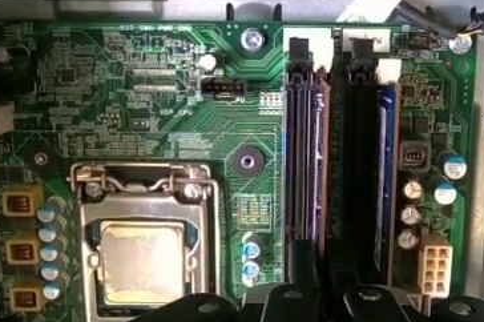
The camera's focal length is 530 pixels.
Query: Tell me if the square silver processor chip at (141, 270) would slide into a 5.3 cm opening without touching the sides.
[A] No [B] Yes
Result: [B]
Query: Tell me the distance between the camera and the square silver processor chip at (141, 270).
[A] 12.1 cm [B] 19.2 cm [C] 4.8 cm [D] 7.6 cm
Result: [B]
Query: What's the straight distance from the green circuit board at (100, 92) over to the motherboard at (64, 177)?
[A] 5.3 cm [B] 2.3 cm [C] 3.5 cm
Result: [C]
